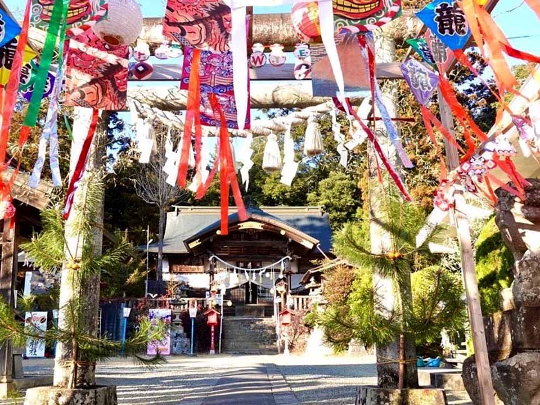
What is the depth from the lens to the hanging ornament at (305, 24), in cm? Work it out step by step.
Edges: (306, 2), (306, 42)
Physical span across the view ≈ 25.0 cm
Span in pixels = 42 − 2 = 40 px
Focal length ≈ 500 px
Depth = focal length × physical span ÷ span in pixels = 500 × 25.0 ÷ 40 = 312.5 cm
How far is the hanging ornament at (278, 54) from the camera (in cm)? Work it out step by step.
Edges: (277, 43), (277, 66)
Physical span across the view ≈ 20.4 cm
Span in pixels = 66 − 43 = 23 px
Depth = focal length × physical span ÷ span in pixels = 500 × 20.4 ÷ 23 = 443.5 cm
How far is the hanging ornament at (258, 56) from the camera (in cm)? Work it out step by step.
Edges: (257, 42), (257, 67)
Physical span across the view ≈ 22.6 cm
Span in pixels = 67 − 42 = 25 px
Depth = focal length × physical span ÷ span in pixels = 500 × 22.6 ÷ 25 = 452.0 cm
